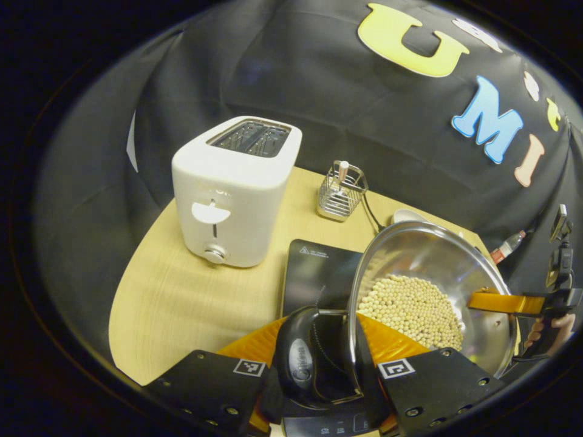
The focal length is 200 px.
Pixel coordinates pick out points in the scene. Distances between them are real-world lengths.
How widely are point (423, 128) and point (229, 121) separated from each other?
1.641 ft

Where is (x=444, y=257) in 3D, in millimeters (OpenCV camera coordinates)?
(213, 63, 207)

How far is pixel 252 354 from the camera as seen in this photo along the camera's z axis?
76mm

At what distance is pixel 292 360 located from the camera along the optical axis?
6.9 cm

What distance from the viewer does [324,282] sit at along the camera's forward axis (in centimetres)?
23.7

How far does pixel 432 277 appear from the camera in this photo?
216mm

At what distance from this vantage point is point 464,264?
0.193 meters

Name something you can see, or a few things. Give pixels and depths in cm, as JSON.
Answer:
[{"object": "bean-filled steel pot", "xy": [428, 285], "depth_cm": 21.2}, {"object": "black induction cooktop", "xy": [319, 273], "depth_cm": 24.7}]

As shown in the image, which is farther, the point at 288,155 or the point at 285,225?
the point at 285,225

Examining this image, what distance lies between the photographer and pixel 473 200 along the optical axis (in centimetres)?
54.0

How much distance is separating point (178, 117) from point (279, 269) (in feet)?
1.705

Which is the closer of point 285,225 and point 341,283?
point 341,283

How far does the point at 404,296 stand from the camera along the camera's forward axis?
19.4cm

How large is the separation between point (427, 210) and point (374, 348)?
72.6cm

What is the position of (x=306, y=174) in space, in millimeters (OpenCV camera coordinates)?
(40, -142, 537)

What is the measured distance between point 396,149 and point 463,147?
262mm

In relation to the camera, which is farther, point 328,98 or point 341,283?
point 328,98

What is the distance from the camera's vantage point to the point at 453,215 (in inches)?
23.78
